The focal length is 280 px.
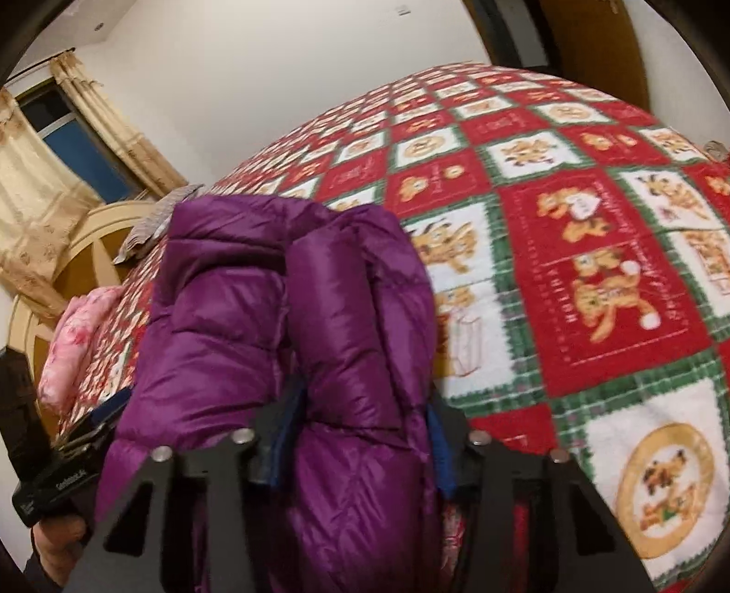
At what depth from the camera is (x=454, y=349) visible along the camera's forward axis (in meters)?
0.120

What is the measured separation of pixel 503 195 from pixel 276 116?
7.146 ft

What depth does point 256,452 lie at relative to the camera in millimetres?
70

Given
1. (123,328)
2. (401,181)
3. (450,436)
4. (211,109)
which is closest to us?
(450,436)

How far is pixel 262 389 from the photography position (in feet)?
0.343

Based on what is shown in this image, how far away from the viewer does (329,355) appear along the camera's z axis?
0.096 m

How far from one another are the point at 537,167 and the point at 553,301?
0.130 meters

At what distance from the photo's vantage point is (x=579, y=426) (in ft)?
0.236

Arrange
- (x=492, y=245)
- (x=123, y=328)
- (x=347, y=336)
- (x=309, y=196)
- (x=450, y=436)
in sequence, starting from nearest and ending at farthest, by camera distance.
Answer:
(x=450, y=436), (x=347, y=336), (x=492, y=245), (x=309, y=196), (x=123, y=328)

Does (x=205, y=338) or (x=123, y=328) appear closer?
(x=205, y=338)

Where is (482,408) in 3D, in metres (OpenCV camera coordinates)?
(0.046, 0.043, 0.097)

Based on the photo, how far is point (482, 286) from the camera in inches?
5.33

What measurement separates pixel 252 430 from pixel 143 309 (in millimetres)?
616

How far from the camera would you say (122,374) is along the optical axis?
0.339 meters

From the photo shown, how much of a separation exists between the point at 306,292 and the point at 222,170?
2516 mm

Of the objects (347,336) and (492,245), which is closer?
(347,336)

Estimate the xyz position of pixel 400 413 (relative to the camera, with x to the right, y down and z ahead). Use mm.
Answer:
(12, 40, 91)

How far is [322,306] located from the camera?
0.101m

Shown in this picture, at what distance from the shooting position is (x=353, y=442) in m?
0.084

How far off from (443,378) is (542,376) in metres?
0.043

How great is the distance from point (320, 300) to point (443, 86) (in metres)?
0.635

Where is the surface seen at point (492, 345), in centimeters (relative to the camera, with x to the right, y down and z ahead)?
(5.6, 2.0, 11.3)

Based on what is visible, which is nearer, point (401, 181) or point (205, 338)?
point (205, 338)
